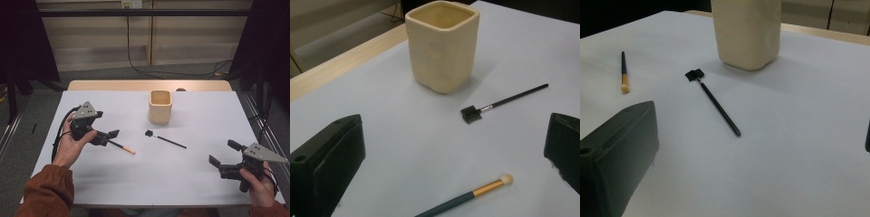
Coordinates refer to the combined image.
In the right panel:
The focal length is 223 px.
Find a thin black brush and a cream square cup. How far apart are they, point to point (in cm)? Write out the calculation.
Thin black brush: pixel (717, 106), depth ≈ 27.2 cm
Cream square cup: pixel (745, 23), depth ≈ 29.2 cm
Difference in the image plane ≈ 11.5 cm
Depth difference = 29.2 − 27.2 = 2.0 cm
Total distance = √(difference in the image plane² + depth difference²) = √(11.5² + 2.0²) = 11.7 cm
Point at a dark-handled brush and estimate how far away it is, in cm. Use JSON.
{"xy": [623, 73], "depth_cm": 35.2}
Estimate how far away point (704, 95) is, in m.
0.300
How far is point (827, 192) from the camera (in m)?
0.177
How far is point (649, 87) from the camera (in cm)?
32.7
